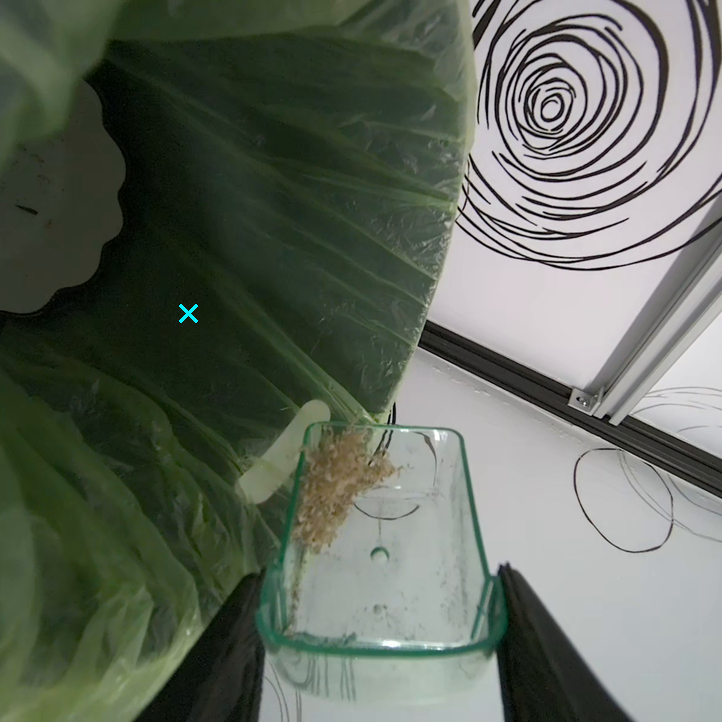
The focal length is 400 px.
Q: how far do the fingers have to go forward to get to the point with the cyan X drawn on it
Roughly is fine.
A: About 160 millimetres along the axis.
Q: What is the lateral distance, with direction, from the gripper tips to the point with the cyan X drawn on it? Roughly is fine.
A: It comes to 114 millimetres to the left.
